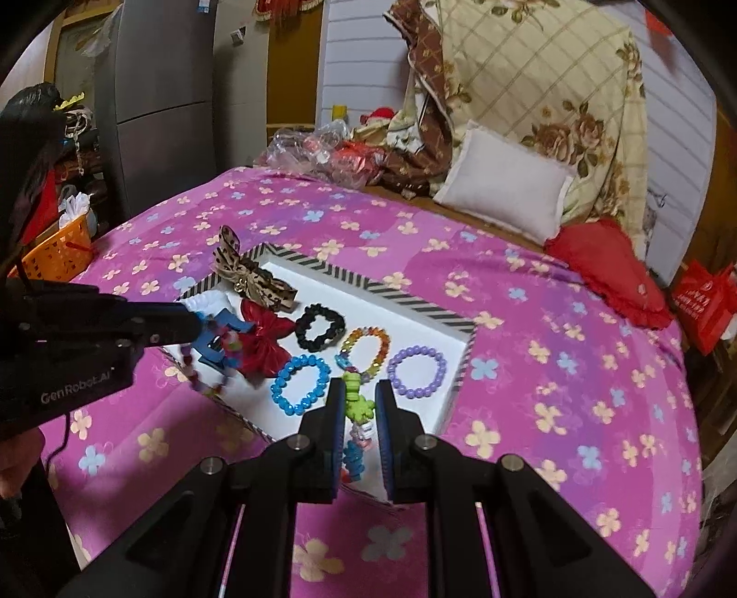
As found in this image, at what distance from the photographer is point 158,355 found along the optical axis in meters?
0.281

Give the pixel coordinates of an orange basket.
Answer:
(55, 253)

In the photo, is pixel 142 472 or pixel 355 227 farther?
pixel 355 227

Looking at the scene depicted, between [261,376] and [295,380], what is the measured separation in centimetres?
3.6

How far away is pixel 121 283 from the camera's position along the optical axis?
0.378 meters

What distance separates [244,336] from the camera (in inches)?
10.68

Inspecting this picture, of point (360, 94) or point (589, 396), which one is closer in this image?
point (589, 396)

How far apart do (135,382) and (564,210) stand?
1133 millimetres

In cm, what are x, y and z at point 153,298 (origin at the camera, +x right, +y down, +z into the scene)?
(-31.4, -2.6, 35.6)

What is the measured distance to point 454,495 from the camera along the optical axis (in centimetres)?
5.6

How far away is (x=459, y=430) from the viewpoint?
0.247 metres

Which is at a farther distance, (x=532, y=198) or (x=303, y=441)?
(x=532, y=198)

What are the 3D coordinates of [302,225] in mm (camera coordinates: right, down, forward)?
(-107, -182, 546)

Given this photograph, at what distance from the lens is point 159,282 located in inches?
15.20

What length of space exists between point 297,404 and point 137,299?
12.97 inches

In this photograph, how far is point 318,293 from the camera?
0.382 metres

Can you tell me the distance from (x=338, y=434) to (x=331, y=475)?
1.7cm

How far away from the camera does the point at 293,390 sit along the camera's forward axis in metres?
0.270
